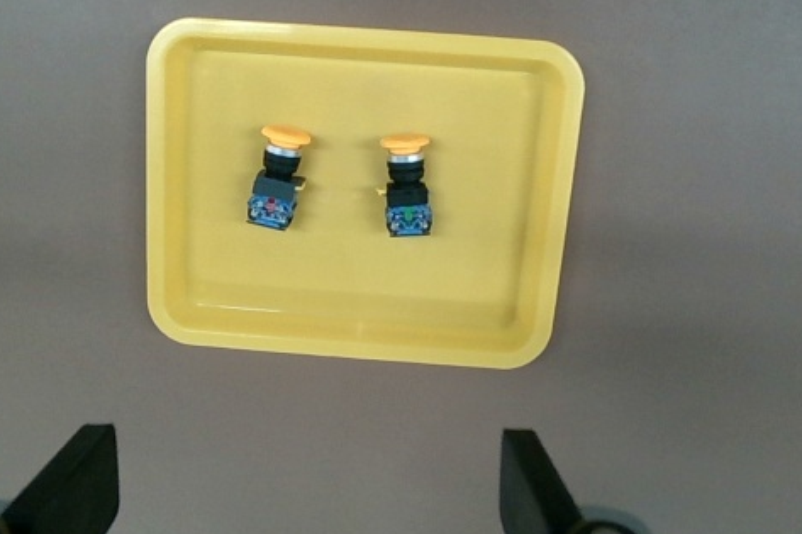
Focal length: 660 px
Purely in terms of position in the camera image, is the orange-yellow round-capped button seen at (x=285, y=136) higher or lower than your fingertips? Higher
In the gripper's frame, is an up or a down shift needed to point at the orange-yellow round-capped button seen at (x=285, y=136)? up
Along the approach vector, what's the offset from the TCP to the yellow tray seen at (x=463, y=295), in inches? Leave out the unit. 15.5
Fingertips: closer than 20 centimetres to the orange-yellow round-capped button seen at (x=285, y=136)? Nope
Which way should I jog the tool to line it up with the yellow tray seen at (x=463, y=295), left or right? right
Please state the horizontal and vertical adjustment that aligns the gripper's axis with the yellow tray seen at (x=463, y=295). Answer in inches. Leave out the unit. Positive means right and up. 4.0, -2.5
